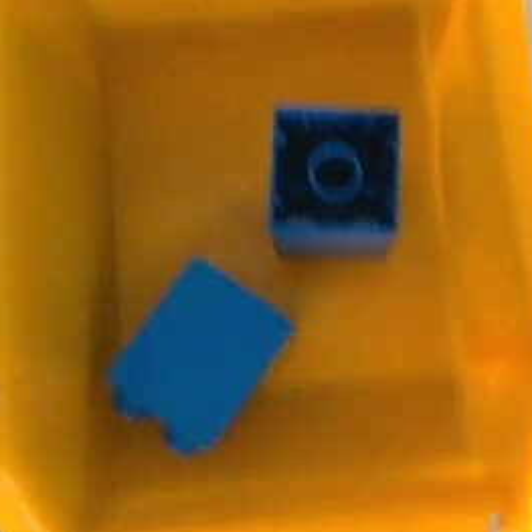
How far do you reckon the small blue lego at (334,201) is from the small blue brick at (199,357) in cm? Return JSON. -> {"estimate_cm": 5.1}
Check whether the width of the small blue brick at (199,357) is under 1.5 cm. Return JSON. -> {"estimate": false}
